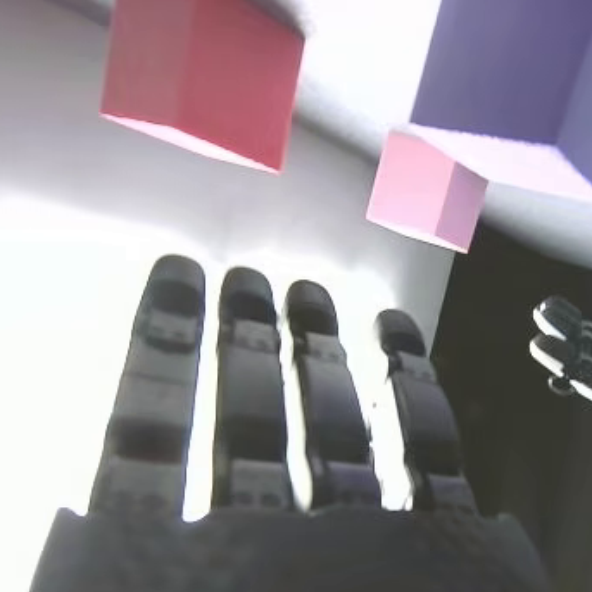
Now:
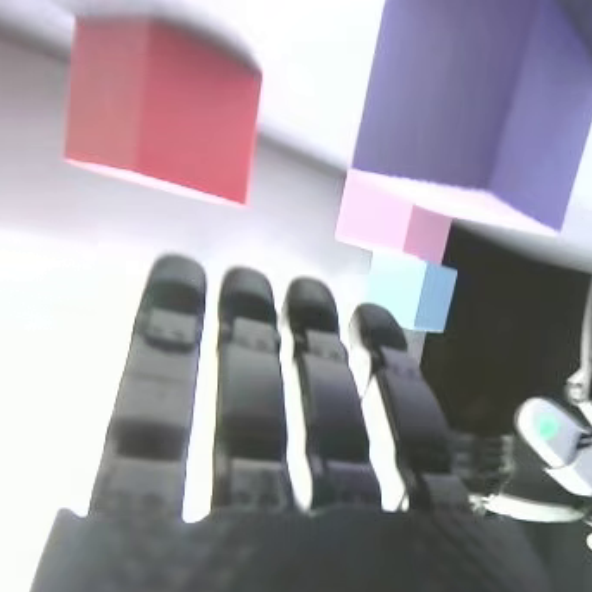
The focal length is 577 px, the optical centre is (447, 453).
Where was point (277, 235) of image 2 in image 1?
[298, 214]
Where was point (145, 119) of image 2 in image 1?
[189, 75]
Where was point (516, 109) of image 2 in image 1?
[587, 67]
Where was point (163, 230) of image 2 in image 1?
[186, 201]
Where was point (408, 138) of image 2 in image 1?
[472, 94]
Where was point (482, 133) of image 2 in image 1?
[551, 90]
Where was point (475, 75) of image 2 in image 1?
[547, 31]
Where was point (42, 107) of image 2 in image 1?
[74, 67]
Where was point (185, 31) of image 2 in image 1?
out of view
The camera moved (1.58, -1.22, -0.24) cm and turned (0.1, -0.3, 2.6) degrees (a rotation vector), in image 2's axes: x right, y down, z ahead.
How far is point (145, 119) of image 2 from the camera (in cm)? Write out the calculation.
In image 1: (189, 75)
Lens distortion: too large to triangulate
Depth by eye ~ 26.4 cm
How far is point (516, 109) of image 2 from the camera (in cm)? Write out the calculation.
In image 1: (587, 67)
Lens distortion: too large to triangulate
Depth by eye ~ 16.3 cm
